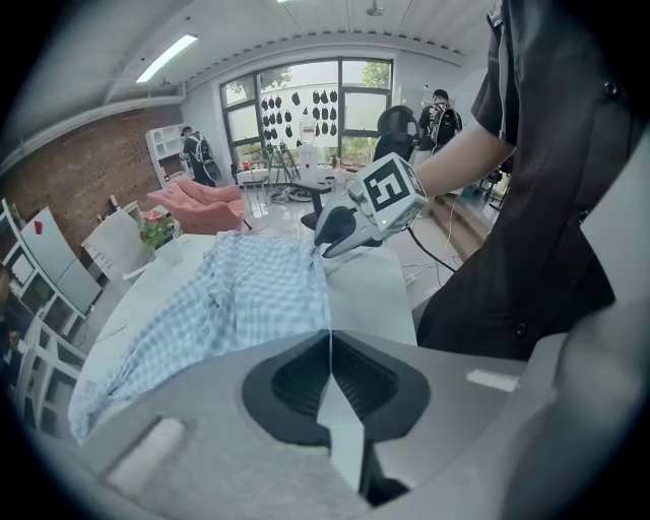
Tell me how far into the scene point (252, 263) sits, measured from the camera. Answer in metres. Roughly 0.308 metres from the viewpoint.
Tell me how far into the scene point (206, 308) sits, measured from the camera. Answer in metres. Roughly 0.219 metres from the viewpoint.
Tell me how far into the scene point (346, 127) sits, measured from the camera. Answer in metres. Roughly 2.501 metres from the viewpoint.
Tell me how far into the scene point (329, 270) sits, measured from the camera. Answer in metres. Roughly 0.299 metres from the viewpoint.
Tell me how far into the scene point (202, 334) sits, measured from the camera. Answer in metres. Roughly 0.185 metres from the viewpoint.
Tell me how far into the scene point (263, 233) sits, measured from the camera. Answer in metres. Roughly 1.799 metres from the viewpoint.
